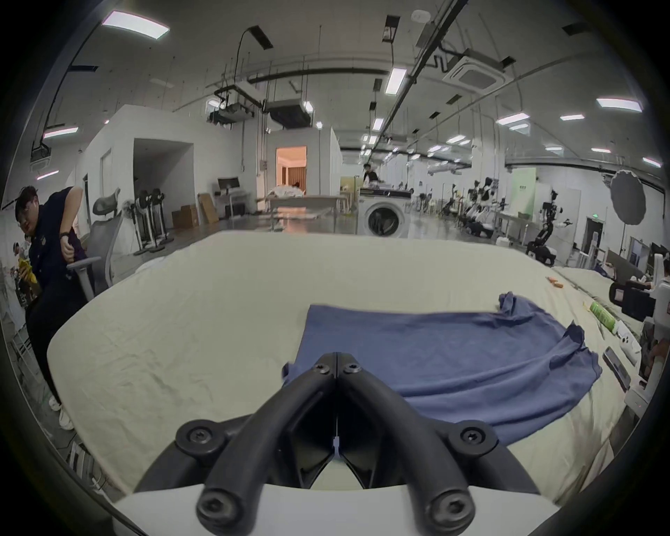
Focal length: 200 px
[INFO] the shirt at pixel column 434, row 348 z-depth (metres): 0.3
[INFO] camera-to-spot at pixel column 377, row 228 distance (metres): 2.2
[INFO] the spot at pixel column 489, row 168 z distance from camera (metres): 4.9
